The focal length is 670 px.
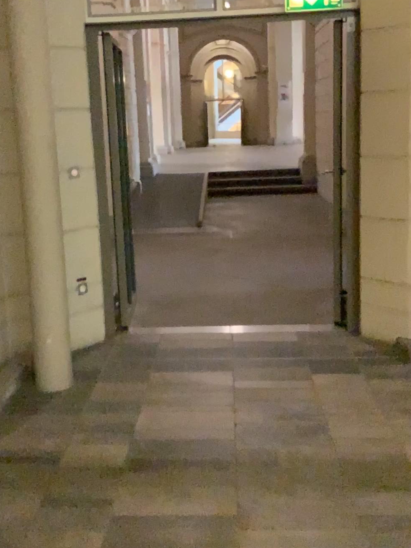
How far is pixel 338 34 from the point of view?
445cm

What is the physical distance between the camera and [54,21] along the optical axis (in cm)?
357

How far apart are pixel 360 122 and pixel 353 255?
2.90 ft

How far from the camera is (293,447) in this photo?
3.21 meters

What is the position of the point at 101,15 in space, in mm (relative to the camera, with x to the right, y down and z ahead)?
(-707, -1758, 4440)

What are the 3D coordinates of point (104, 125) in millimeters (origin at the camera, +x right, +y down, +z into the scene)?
(-700, -1027, 4592)

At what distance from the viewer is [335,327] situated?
4749 mm

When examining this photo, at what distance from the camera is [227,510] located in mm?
2742

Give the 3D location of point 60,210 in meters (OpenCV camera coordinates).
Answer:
(-0.84, -0.36, 3.86)

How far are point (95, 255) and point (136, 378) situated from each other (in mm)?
962

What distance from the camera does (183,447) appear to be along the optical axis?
324cm

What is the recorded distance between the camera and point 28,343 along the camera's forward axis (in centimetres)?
445

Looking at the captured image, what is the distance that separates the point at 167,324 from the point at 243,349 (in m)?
0.75

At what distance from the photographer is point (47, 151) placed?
11.9 ft

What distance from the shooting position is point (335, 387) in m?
3.84

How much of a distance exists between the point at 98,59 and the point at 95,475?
2733mm
